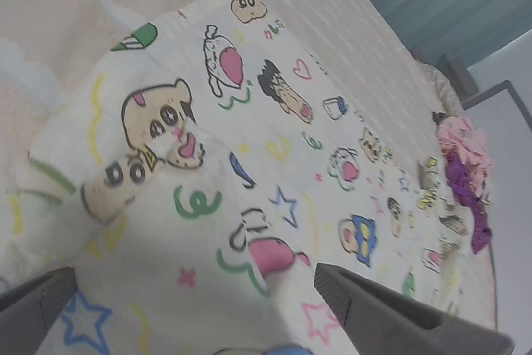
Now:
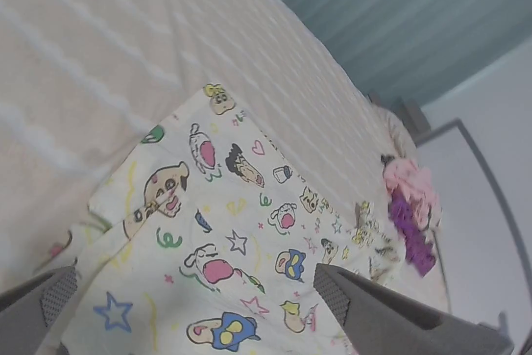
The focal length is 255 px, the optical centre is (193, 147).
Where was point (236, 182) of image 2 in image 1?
[274, 111]
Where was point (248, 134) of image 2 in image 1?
[286, 51]
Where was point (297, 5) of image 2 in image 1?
out of view
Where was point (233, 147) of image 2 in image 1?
[267, 64]
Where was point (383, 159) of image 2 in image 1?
[435, 116]
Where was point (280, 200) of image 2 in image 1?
[334, 144]
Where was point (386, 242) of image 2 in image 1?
[449, 211]
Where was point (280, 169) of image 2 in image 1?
[333, 101]
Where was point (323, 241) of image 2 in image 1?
[390, 202]
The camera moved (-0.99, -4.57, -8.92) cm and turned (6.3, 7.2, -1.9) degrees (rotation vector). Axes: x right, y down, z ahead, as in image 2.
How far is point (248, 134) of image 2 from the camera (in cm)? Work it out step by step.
Match in image 1: (286, 51)
Lens distortion: too large to triangulate
Depth by eye ~ 33.1 cm
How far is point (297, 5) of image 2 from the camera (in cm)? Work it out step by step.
Match in image 1: out of view, so can't triangulate
Depth by eye ~ 131.5 cm
